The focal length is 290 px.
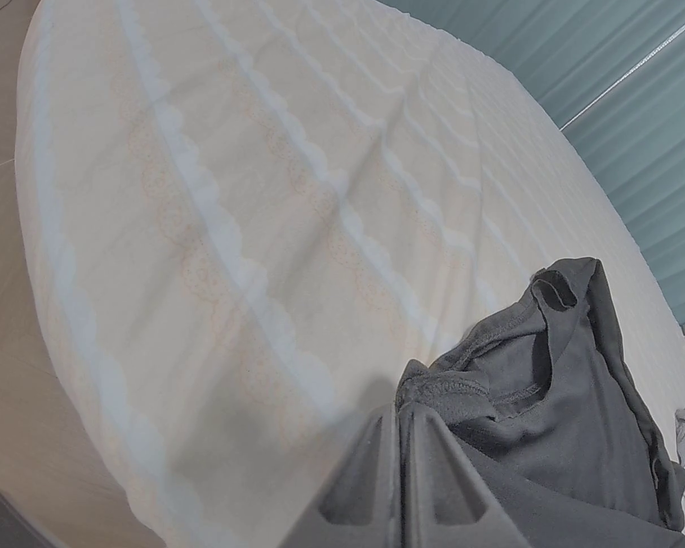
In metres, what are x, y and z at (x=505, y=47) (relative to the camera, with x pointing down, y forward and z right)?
(-1.223, 1.133, 0.816)

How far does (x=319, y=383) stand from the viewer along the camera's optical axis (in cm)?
13.2

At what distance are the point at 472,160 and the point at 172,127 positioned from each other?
0.288 m

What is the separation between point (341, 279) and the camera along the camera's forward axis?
0.160m

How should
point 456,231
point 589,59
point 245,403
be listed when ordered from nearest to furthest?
point 245,403
point 456,231
point 589,59

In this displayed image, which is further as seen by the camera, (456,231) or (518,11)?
(518,11)

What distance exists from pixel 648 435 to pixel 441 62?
0.698 metres

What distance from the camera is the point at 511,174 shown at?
0.343m

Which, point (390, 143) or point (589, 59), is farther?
point (589, 59)

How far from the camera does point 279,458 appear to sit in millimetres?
112

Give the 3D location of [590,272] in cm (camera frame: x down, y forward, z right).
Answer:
(0.1, 24.5, 26.5)

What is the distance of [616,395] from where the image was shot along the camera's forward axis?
229mm

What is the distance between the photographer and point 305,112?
203 millimetres

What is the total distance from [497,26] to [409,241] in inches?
69.39

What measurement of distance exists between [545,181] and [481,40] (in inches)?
56.42

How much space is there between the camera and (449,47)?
0.557 metres

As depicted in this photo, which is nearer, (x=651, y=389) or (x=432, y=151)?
(x=432, y=151)

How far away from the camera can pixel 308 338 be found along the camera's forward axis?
5.47 inches

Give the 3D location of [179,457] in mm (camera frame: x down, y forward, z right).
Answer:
(71, 99, -66)

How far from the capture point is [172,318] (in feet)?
0.386

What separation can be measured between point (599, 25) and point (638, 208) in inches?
37.35

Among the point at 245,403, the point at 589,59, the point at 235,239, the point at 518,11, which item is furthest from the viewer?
the point at 518,11

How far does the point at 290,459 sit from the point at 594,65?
177.0 centimetres
